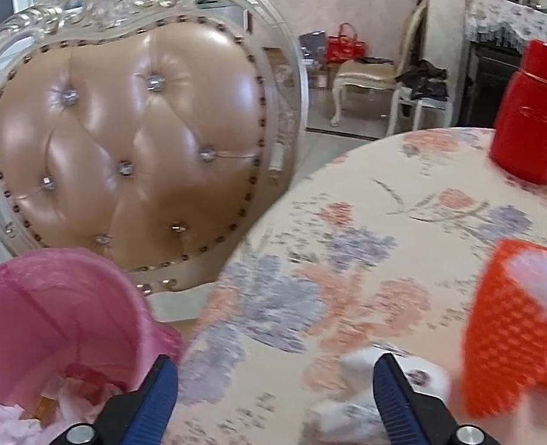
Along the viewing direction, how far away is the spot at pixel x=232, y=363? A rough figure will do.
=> 26 cm.
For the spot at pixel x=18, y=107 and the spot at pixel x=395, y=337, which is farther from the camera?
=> The spot at pixel x=18, y=107.
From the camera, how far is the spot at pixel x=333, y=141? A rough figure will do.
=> 268 cm.
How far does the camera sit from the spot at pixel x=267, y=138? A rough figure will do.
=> 55 cm.
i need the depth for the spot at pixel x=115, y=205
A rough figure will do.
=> 51 cm.
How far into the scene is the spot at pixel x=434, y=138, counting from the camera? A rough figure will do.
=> 62 cm.
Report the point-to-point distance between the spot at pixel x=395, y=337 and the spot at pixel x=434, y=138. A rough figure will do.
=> 47 cm.
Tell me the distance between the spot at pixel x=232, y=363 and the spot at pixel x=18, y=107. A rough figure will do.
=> 47 cm.
